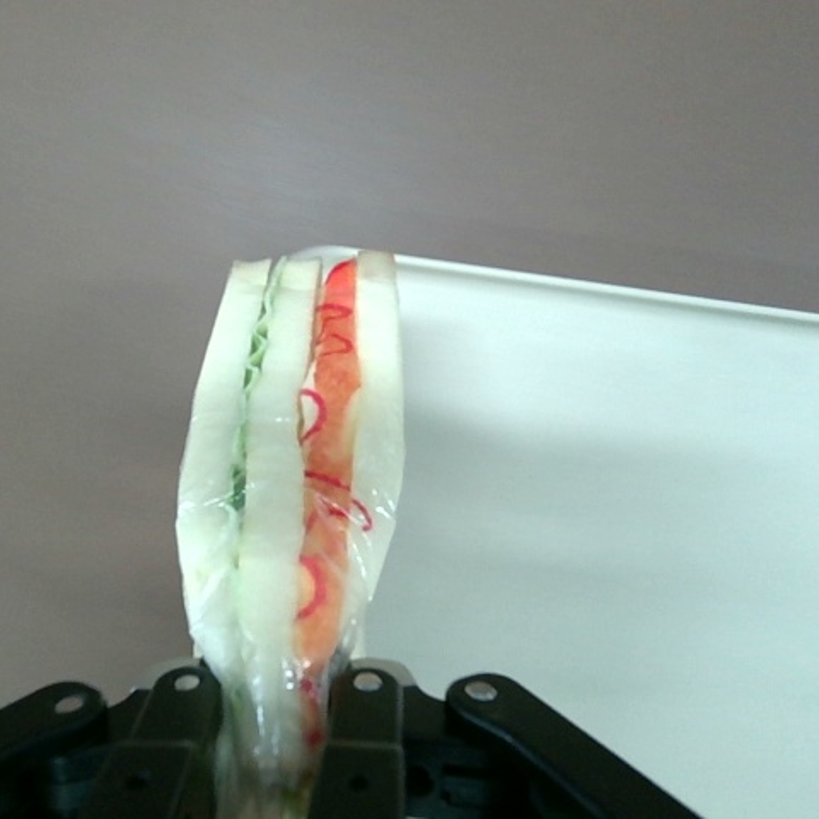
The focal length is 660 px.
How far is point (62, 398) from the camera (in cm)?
30.2
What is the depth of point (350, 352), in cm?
16.2
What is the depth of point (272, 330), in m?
0.167
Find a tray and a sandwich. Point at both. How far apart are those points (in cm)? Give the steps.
Tray: pixel (635, 512), depth ≈ 29.1 cm
Sandwich: pixel (294, 495), depth ≈ 13.5 cm
Offset across the image ≈ 14.4 cm
Depth offset = 29.1 - 13.5 = 15.6 cm
Total distance = √(offset across the image² + depth offset²) = √(14.4² + 15.6²) = 21.2 cm
